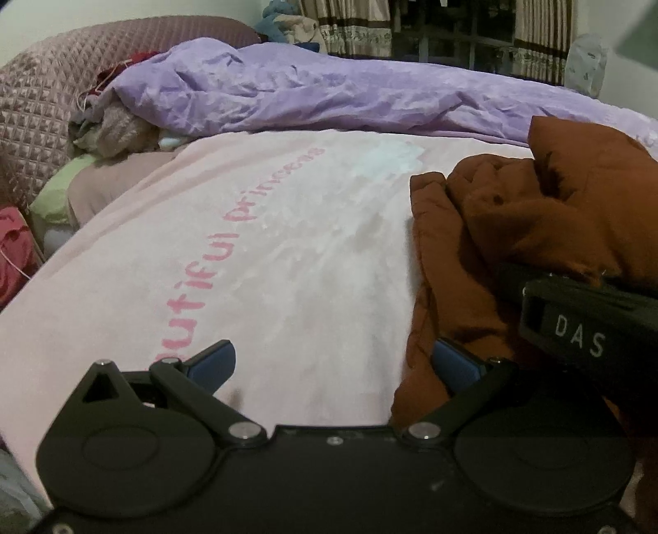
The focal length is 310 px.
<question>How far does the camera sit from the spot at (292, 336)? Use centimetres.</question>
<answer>roughly 19.8 cm</answer>
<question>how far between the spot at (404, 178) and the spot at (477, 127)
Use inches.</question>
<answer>roughly 10.2 in</answer>
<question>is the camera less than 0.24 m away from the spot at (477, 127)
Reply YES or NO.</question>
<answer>NO</answer>
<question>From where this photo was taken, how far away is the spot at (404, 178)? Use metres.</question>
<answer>roughly 0.357 m</answer>
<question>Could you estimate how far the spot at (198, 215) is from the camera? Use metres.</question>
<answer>roughly 0.330 m</answer>
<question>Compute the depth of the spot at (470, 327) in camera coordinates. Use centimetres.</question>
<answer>roughly 14.8 cm</answer>
